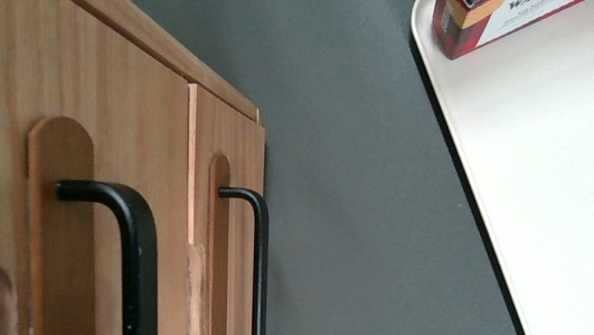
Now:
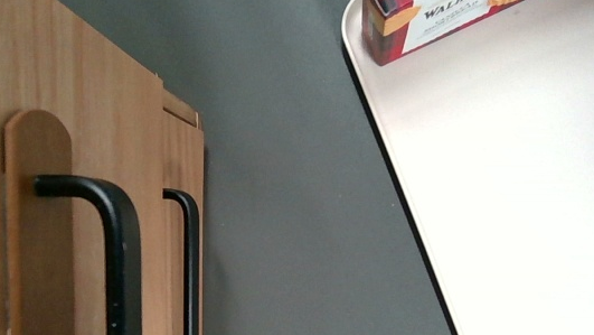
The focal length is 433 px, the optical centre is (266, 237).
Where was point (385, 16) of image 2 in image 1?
[468, 7]
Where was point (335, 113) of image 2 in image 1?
[400, 109]
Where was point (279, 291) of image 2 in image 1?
[337, 291]
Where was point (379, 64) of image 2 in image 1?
[450, 58]
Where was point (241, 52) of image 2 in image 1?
[303, 46]
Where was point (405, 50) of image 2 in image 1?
[480, 43]
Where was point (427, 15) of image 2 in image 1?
[512, 5]
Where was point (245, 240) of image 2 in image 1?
[304, 238]
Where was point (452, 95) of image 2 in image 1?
[529, 90]
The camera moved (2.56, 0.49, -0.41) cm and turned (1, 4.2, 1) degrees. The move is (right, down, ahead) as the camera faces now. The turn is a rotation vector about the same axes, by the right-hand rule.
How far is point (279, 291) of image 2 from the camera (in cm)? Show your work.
Match in image 1: (337, 291)
Lens distortion: small
With the camera's turn undone = (337, 291) rotated by (-1, -4.2, -1) degrees = (306, 297)
Shift in x = 306 - 279 = 27 px
Pixels from centre = 306 - 266 = 40 px
Depth = (focal length * move right - pixels from centre * move ahead) / shift = (433 * 2.56 - 40 * (-0.41)) / 27 = (1108.48 - (-16.4)) / 27 = 1124.88 / 27 = 41.7 cm
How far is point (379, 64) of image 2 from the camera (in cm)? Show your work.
Match in image 1: (450, 58)
Lens distortion: small
With the camera's turn undone = (450, 58) rotated by (-1, -4.2, -1) degrees = (410, 69)
Shift in x = 410 - 379 = 31 px
Pixels from centre = 410 - 266 = 144 px
Depth = (focal length * move right - pixels from centre * move ahead) / shift = (433 * 2.56 - 144 * (-0.41)) / 31 = (1108.48 - (-59.04)) / 31 = 1167.52 / 31 = 37.7 cm
